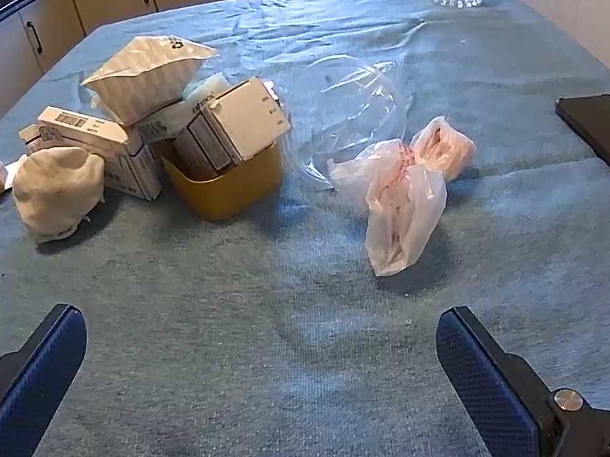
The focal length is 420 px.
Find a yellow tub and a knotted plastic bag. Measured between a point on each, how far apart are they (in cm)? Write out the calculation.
Yellow tub: at (229, 176), depth: about 23.8 cm
Knotted plastic bag: at (400, 203), depth: about 18.2 cm
Gap across the image: about 8.2 cm
Depth gap = 23.8 - 18.2 = 5.6 cm
Distance = sqrt(gap across the image^2 + depth gap^2) = sqrt(8.2^2 + 5.6^2) = 9.9 cm
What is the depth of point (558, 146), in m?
0.248
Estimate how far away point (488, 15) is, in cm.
45.7
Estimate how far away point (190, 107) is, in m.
0.236
